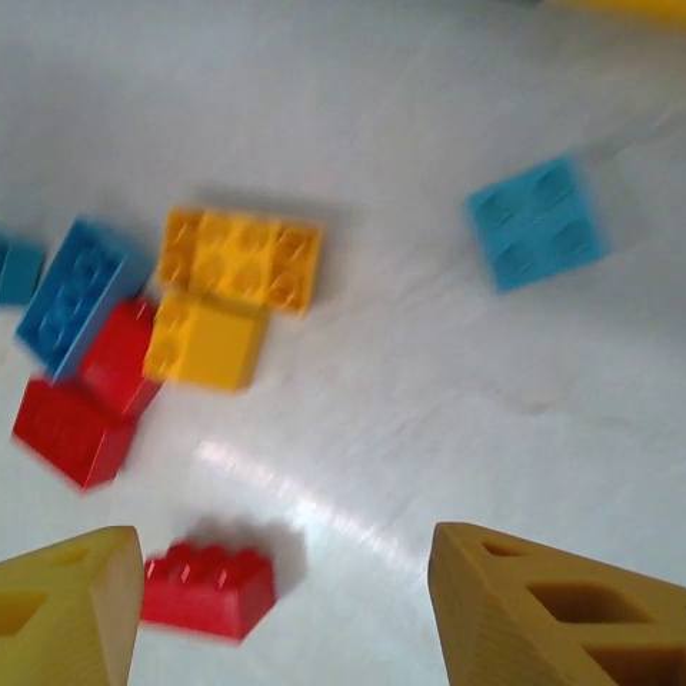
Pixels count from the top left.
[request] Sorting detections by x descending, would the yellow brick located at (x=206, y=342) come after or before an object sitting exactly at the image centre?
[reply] After
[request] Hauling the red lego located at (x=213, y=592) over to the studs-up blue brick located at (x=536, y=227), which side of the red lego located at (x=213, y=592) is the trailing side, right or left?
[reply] Left
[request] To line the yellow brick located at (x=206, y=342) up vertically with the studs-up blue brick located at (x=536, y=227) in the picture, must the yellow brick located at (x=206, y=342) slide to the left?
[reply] No
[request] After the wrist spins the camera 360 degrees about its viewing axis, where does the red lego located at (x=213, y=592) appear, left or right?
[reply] Left
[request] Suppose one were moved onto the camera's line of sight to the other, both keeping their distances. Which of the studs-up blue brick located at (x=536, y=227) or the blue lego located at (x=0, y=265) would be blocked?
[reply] The blue lego
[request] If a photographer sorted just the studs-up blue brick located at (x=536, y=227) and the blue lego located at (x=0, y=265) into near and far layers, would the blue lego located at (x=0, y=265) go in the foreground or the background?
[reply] The background
